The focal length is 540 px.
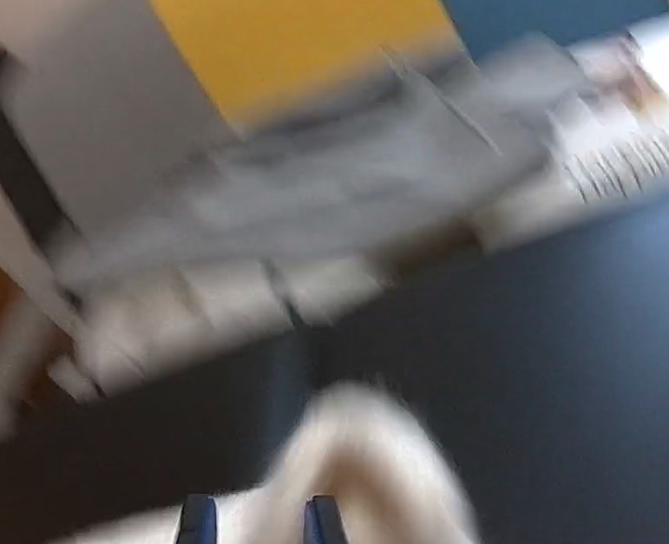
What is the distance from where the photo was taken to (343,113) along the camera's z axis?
68.2 cm

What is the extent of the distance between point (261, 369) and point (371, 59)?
0.475 m

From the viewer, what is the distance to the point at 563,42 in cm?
68.5

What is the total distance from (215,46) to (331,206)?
1.214 ft

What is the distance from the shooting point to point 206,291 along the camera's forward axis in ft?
2.102

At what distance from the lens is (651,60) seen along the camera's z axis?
53.8 cm

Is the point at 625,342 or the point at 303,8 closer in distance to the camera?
the point at 625,342

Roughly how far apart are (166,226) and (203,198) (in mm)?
72

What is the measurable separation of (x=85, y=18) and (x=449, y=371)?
860mm

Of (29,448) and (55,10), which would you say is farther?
(55,10)

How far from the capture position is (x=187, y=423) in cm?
31.6

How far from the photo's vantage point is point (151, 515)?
0.265 meters

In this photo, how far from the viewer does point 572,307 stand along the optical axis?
247mm

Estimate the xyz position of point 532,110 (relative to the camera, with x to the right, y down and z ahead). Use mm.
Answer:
(218, -181, 539)

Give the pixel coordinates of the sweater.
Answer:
(370, 455)

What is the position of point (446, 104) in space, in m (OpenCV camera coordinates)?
(0.144, -0.213, 0.642)

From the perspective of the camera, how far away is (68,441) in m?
0.366

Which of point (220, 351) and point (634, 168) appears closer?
point (220, 351)
